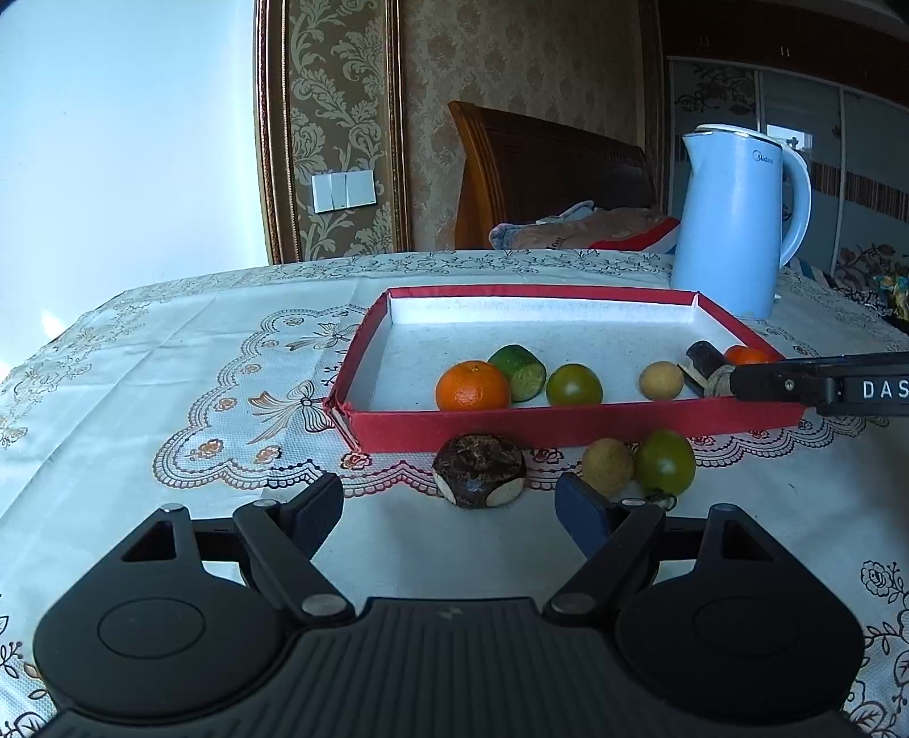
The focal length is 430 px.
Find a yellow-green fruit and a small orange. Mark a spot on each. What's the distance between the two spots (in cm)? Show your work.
Yellow-green fruit: at (607, 465), depth ≈ 18.7 cm
Small orange: at (471, 385), depth ≈ 23.5 cm
Gap in the image plane ≈ 7.1 cm
Depth gap = 23.5 − 18.7 = 4.8 cm
Distance = √(gap in the image plane² + depth gap²) = √(7.1² + 4.8²) = 8.6 cm
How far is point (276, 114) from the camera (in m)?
0.723
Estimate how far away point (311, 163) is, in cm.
84.0
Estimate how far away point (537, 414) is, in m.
0.212
